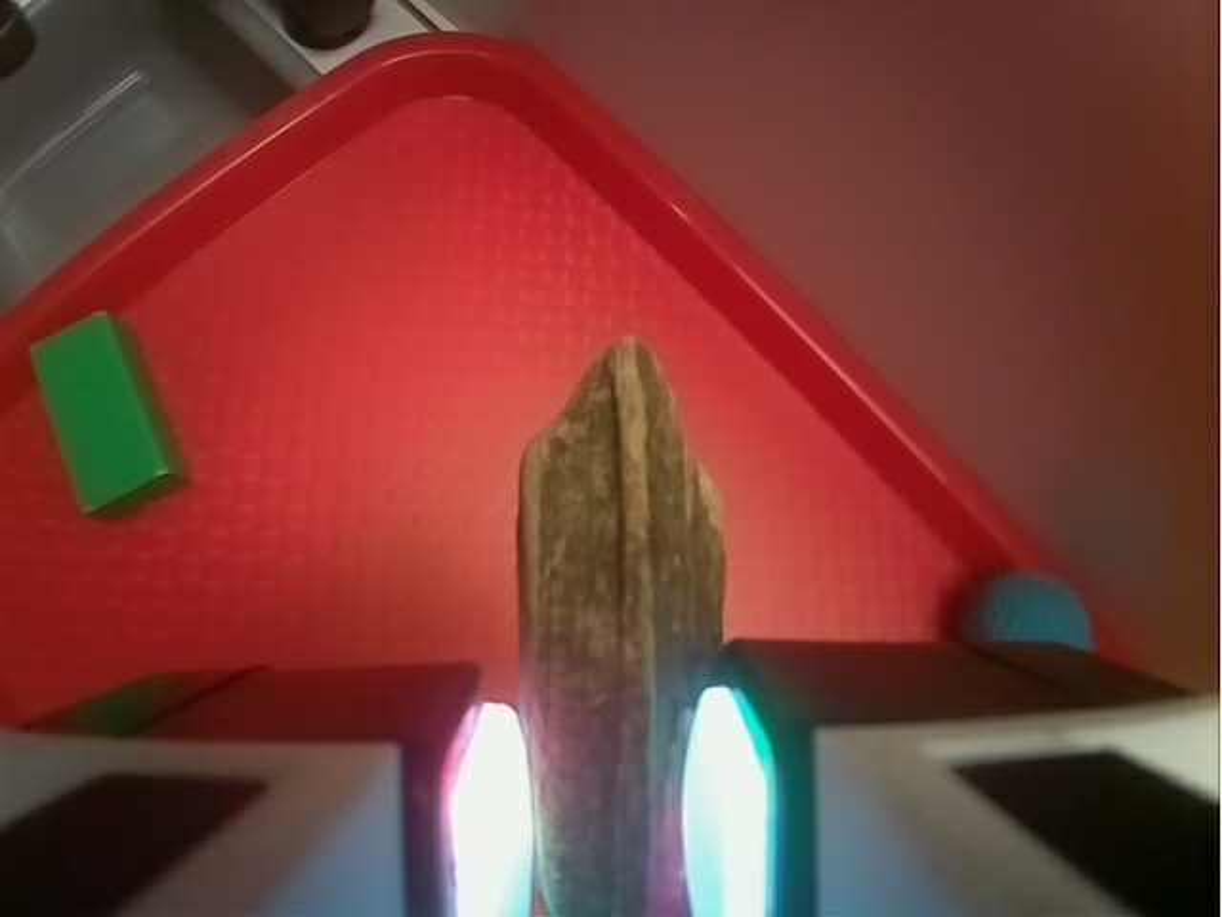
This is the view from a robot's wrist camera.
To get the green rectangular block near (121, 453) out of the picture by the longest sideways route, do I slide it right or left? right
If the green rectangular block near (121, 453) and the blue ball are sorted by x with reverse=False, which ends up last, the green rectangular block near (121, 453) or the blue ball? the blue ball
If you cut the photo in half but wanted to keep the part of the red tray near (379, 287), which half would you keep, right or left? left
